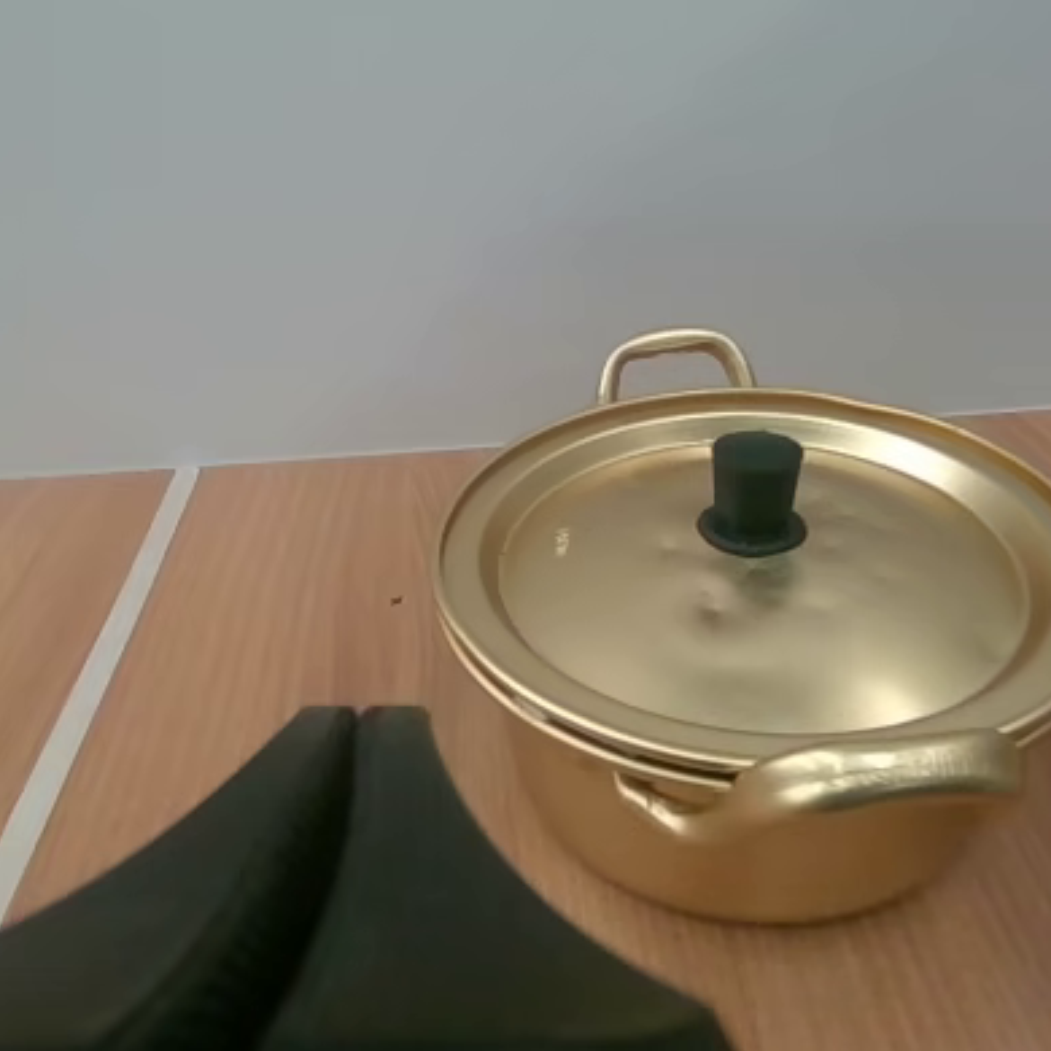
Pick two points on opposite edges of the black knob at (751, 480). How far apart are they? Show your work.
True size ~ 3.1 cm
Edge pixels: (751, 432), (751, 556)
Size in the image = 556 - 432 = 124 px
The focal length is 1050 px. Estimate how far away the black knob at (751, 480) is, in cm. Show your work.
Distance = focal length * true size / size in the image = 1050 * 3.1 / 124 = 26.2 cm
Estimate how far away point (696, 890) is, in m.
0.245
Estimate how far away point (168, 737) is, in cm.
32.8
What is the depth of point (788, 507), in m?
0.262
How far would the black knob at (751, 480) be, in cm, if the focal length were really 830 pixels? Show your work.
Distance = focal length * true size / size in the image = 830 * 3.1 / 124 = 20.8 cm
